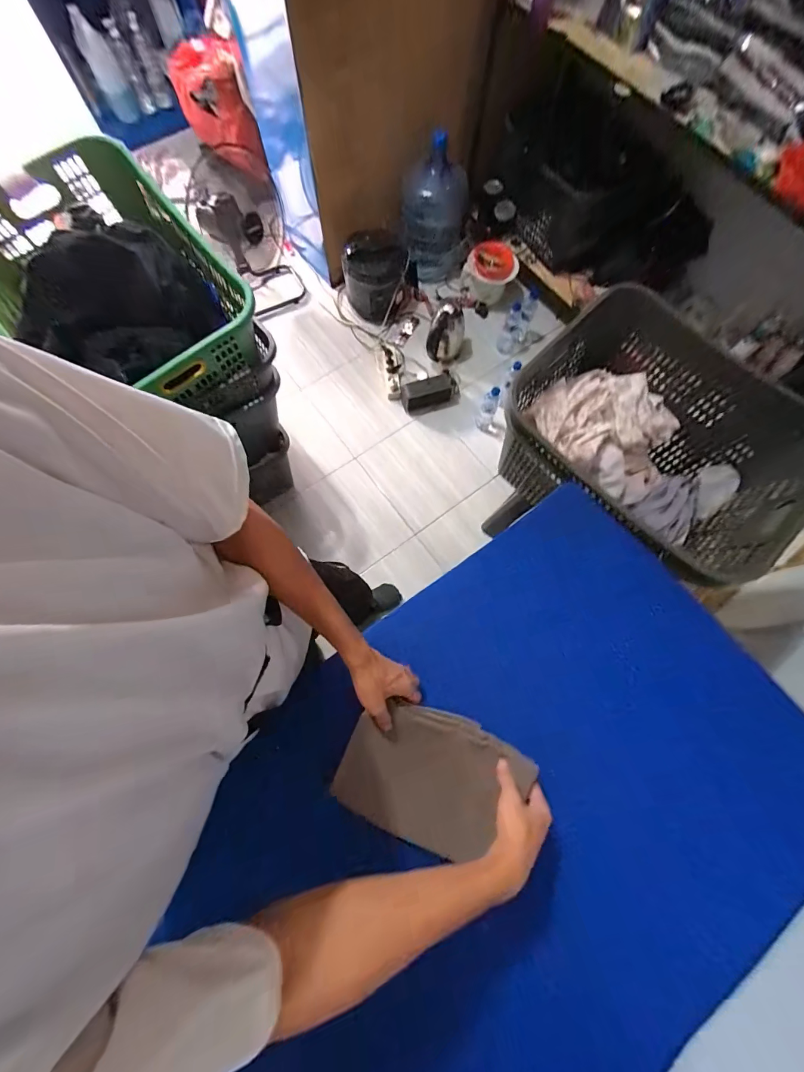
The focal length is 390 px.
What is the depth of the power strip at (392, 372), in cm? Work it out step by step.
Endpoints: (389, 345), (397, 401)
True span ≈ 23.4 cm
Span in the image = √((397 − 389)² + (401 − 345)²) = 57 px
Distance from the camera = focal length × true span ÷ span in the image = 390 × 23.4 ÷ 57 = 160.1 cm
